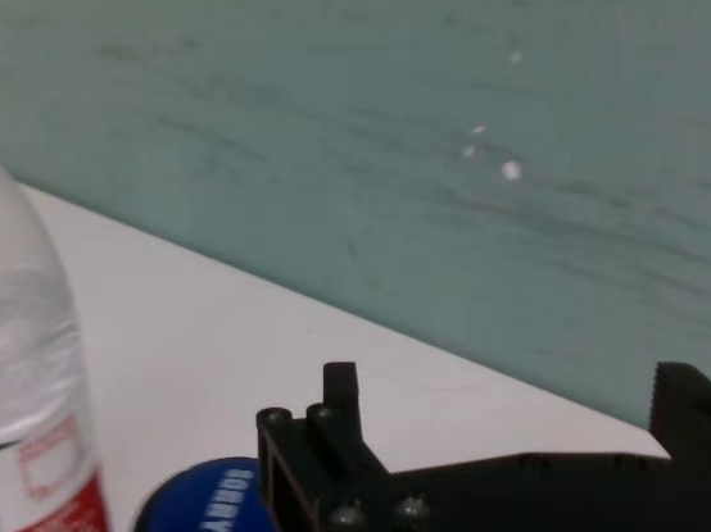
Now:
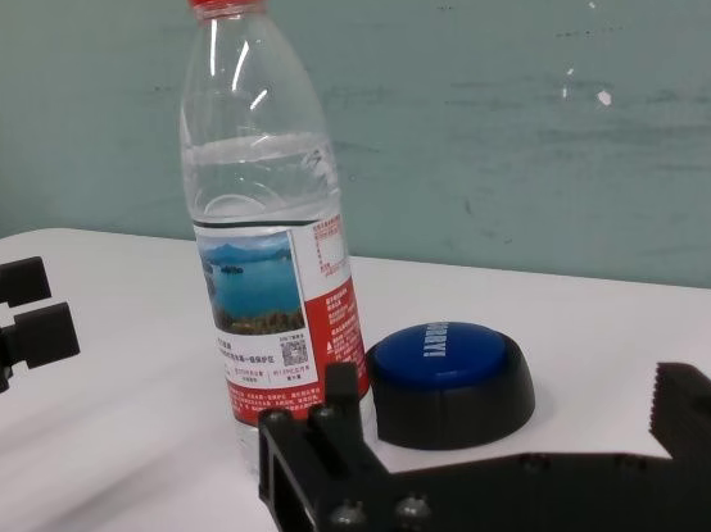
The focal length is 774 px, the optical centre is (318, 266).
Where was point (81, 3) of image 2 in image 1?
out of view
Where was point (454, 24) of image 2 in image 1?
[357, 38]
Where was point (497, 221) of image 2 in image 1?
[382, 271]
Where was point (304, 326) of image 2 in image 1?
out of view
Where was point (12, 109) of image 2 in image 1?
out of view
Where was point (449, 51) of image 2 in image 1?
[349, 68]
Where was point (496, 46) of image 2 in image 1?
[400, 77]
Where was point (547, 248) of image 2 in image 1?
[431, 314]
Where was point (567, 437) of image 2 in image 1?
out of view
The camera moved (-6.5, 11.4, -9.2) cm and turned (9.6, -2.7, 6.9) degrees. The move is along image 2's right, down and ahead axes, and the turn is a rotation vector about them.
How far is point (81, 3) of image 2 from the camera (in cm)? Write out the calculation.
Match in image 1: out of view, so can't triangulate
Depth by eye ≈ 81.7 cm
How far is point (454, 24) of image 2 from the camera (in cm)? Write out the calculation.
Match in image 1: (357, 38)
Lens distortion: small
Corrected for the turn = (357, 38) rotated by (-9.6, 2.7, -6.9) degrees = (373, 168)
Disparity in y = 168 − 24 = 144 px
Pixels from centre = 168 − 266 = -98 px
Depth = (focal length × move down − pixels from centre × move ahead) ÷ disparity = (774 × 11.4 − (-98) × (-9.2)) ÷ 144 = (8823.6 − 901.6) ÷ 144 = 7922 ÷ 144 = 55.0 cm
